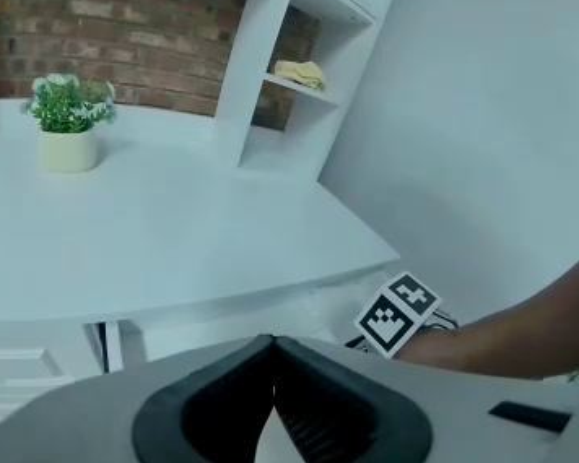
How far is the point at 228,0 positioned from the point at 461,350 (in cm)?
96.0

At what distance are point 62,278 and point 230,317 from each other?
281 millimetres

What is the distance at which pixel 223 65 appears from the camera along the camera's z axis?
2.232ft

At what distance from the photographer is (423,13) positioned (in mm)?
681

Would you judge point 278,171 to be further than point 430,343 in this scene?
Yes

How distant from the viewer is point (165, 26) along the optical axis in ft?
1.690

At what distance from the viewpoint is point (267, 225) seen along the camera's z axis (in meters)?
0.481

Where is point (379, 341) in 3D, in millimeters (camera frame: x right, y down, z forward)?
(111, 136, 284)

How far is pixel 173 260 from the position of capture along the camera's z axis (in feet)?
1.058

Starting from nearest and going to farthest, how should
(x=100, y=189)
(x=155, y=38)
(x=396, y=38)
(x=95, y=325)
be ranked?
(x=95, y=325)
(x=100, y=189)
(x=155, y=38)
(x=396, y=38)

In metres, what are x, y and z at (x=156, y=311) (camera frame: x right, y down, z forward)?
(-0.155, 0.097, 0.261)

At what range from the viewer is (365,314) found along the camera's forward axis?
30.3 cm

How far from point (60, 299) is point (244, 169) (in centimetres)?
51.2

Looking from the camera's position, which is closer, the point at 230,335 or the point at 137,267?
the point at 137,267

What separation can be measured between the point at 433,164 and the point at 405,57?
1.451ft

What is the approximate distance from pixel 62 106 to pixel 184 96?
1.429ft

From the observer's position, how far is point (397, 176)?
88.9cm

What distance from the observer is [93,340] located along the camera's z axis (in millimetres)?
246

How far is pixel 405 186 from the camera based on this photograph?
867 mm

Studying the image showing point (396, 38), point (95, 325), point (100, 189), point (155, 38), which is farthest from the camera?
point (396, 38)

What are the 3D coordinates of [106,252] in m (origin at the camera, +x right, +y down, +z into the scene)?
(-0.246, 0.032, 0.283)

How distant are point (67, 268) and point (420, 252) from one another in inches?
37.67

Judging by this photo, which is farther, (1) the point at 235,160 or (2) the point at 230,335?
(1) the point at 235,160
